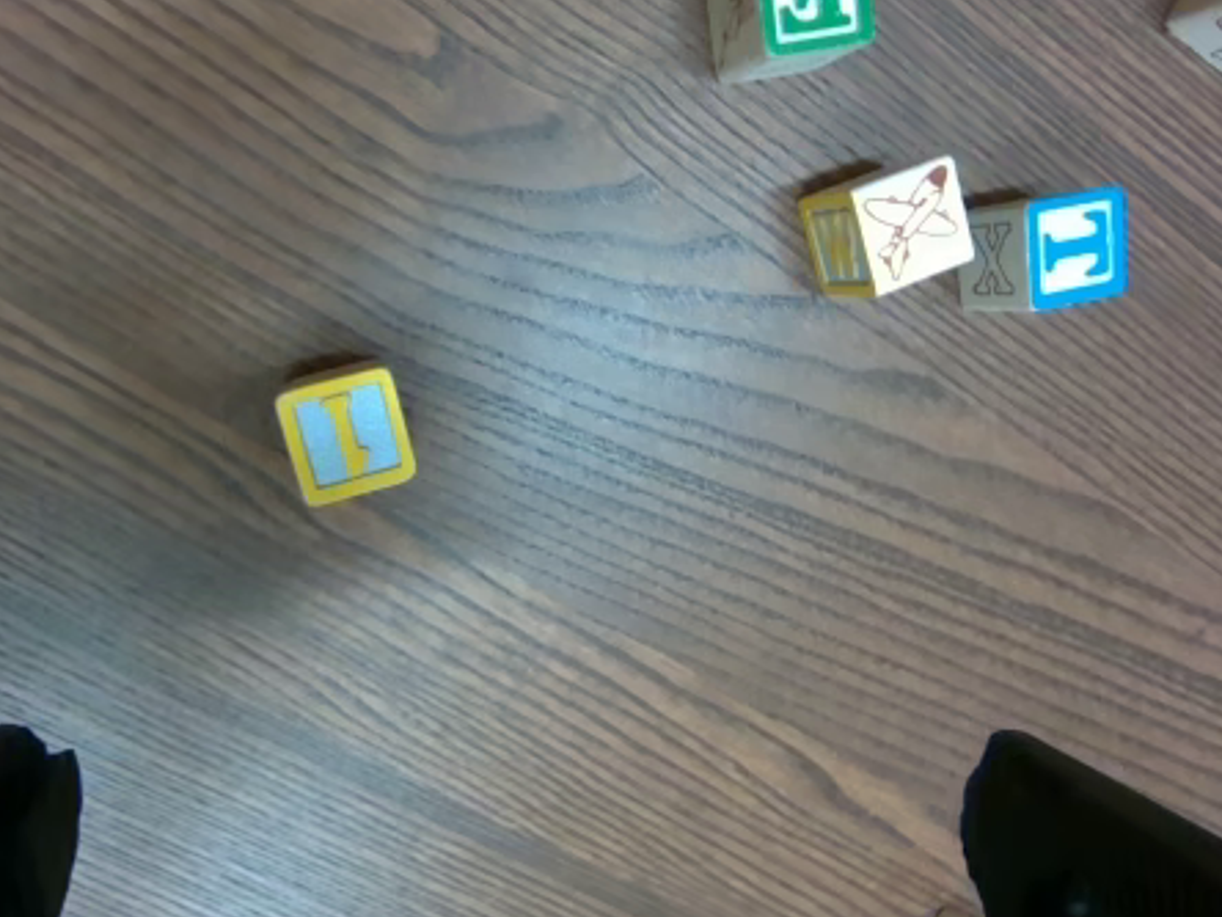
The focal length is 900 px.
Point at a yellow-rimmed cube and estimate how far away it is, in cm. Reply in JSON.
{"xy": [339, 417], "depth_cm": 22.5}
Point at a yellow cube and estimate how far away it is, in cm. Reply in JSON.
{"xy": [884, 224], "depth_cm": 23.7}
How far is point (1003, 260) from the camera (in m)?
0.254
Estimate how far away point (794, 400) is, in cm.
27.5
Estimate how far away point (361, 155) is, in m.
0.243
